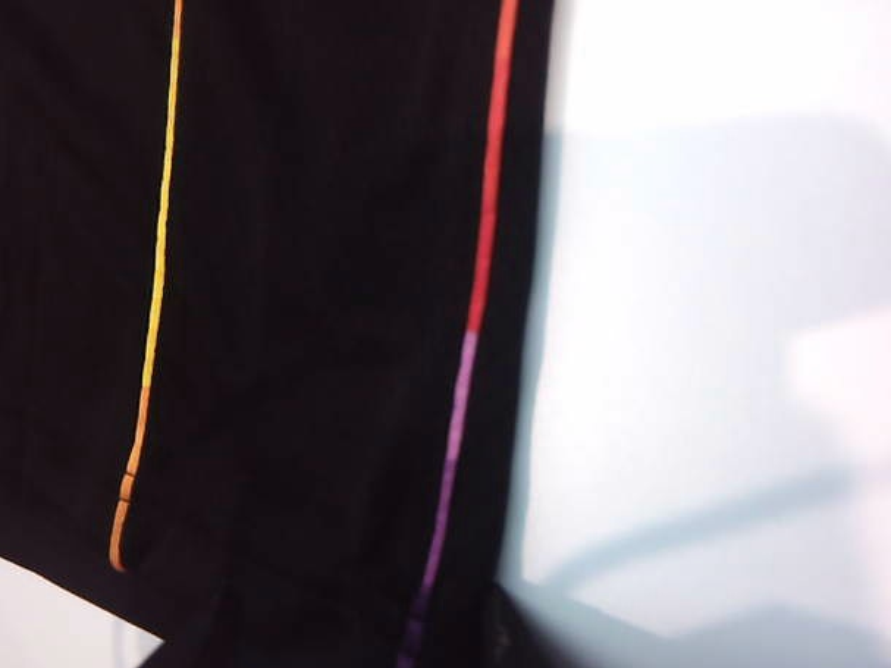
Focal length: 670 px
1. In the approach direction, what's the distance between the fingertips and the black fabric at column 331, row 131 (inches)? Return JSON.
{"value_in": 2.5}
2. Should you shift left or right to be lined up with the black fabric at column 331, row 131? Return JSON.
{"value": "left"}
